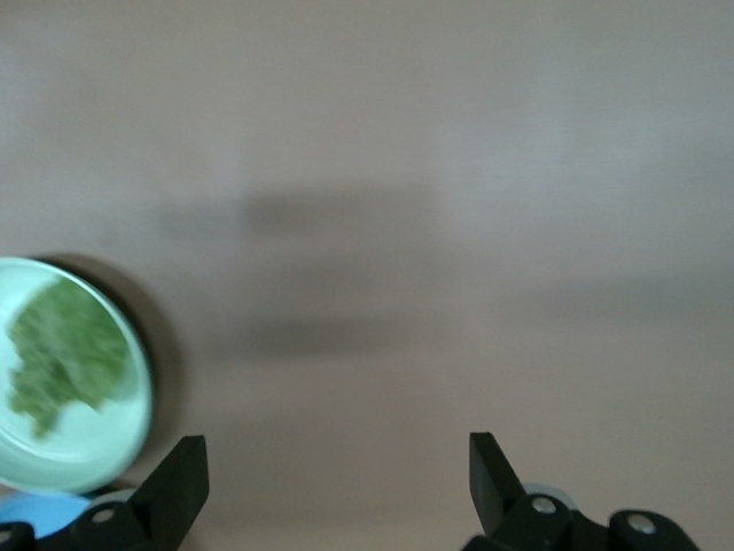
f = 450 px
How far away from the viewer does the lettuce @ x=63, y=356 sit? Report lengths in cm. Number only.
35.2
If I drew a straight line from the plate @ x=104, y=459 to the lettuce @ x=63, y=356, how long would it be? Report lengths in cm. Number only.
9.4
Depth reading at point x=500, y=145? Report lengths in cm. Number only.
31.0
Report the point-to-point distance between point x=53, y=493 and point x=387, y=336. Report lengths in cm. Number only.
31.9
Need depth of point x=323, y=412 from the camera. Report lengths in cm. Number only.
36.3
